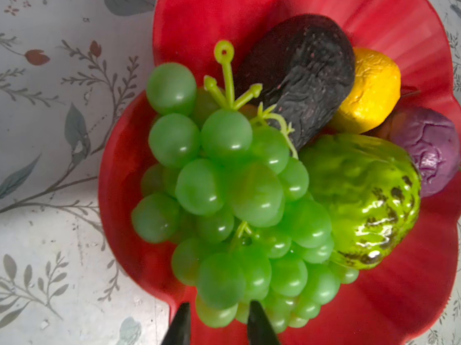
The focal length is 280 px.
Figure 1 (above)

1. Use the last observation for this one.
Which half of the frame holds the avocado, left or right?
Right
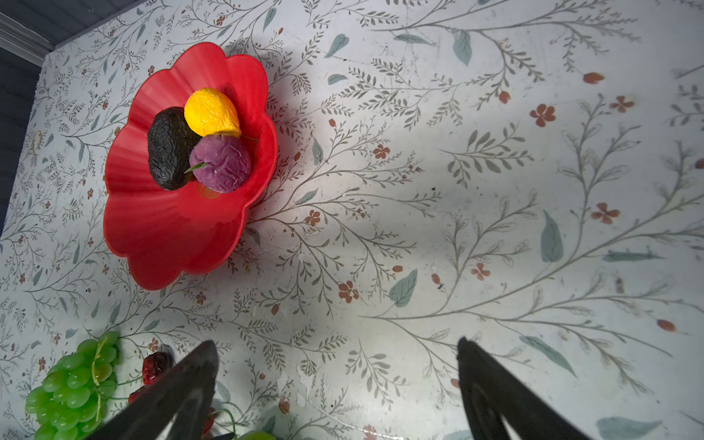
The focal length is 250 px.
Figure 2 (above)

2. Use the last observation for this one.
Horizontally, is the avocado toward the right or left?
Left
